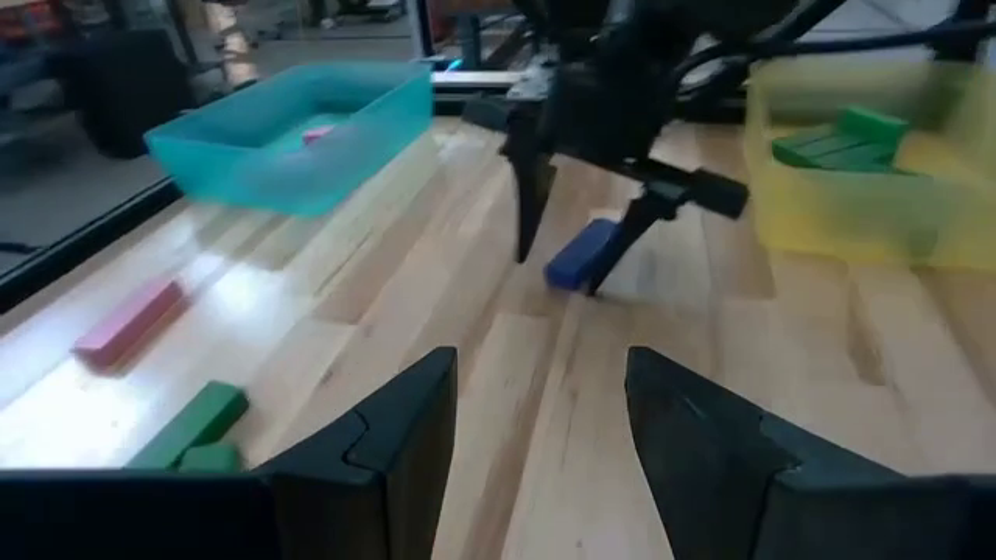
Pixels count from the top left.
which is further from the gripper's fingertips, the green block at (212,458) or the yellow tray at (914,218)? give the object's name. the yellow tray
Imagine someone sliding the blue block at (568,269) over to the pink block at (112,336). Right or left, in the image? left
Answer down or up: on screen, which way is the green block at (212,458) from the pink block at (112,336)? down
After a forward step of 4 inches, would the gripper's fingertips sit beyond the blue block at (568,269)? no
